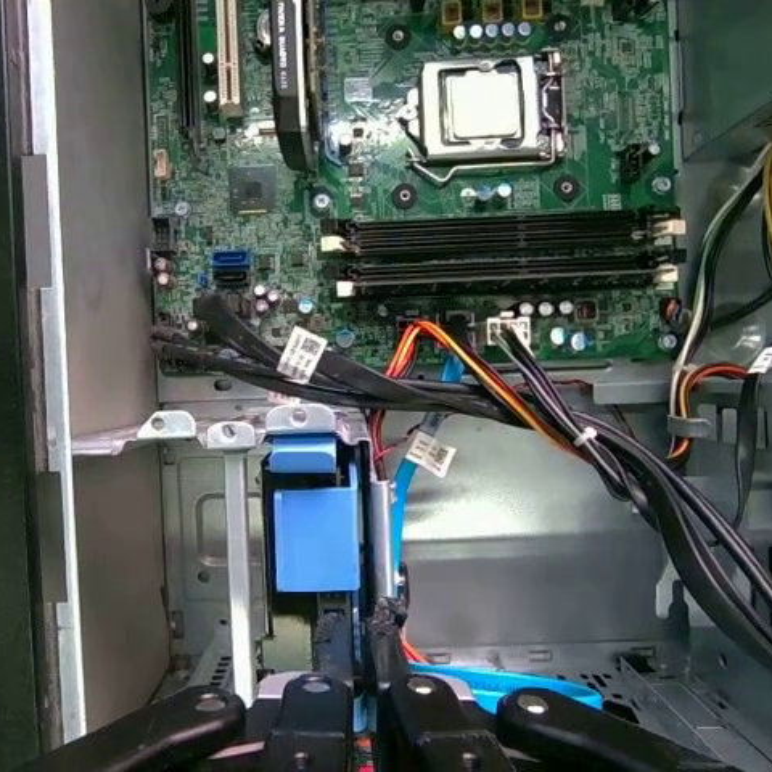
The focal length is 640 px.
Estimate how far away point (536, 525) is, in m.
0.316
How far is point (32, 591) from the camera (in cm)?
14.9
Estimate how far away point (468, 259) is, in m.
0.289
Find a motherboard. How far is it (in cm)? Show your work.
Pixel: (375, 164)
Endpoints: (151, 182), (676, 182)
Size in the image = 676 - 151 = 525 px
True size ≈ 24.5 cm
Distance = focal length · true size / size in the image = 640 · 24.5 / 525 = 29.9 cm
